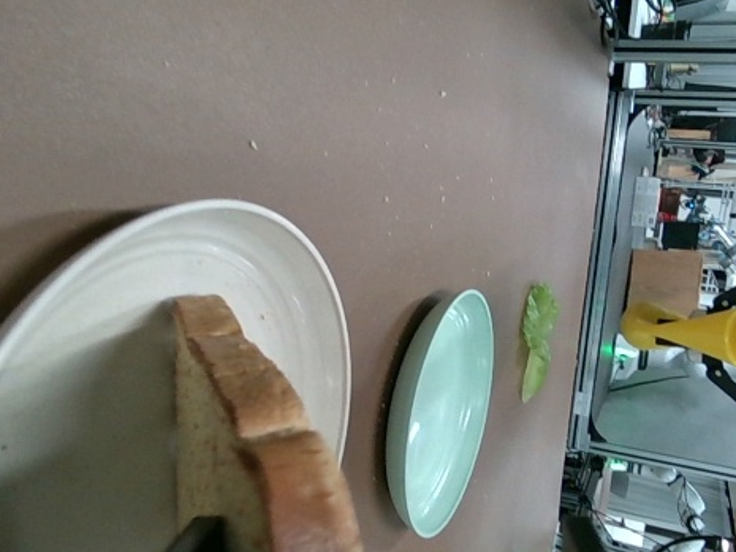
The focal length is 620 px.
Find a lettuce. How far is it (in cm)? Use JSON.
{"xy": [537, 342], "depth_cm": 84.5}
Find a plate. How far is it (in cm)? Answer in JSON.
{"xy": [263, 255], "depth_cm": 25.1}
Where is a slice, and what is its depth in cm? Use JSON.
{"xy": [263, 502], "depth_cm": 12.4}
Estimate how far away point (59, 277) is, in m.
0.153
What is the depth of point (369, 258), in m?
0.373
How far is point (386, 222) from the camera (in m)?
0.390
